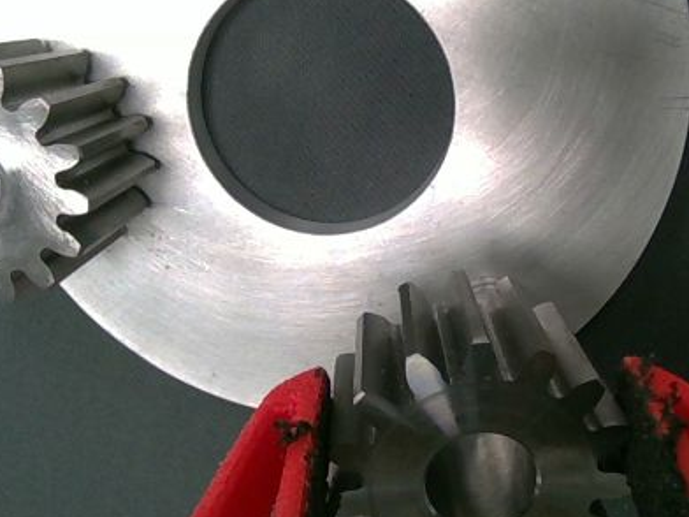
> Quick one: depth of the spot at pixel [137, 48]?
~12.8 centimeters.
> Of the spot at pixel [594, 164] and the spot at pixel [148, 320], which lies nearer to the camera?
The spot at pixel [594, 164].
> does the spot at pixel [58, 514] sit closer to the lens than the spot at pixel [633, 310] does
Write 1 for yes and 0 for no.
0
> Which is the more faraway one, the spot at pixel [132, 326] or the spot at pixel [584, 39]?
The spot at pixel [132, 326].
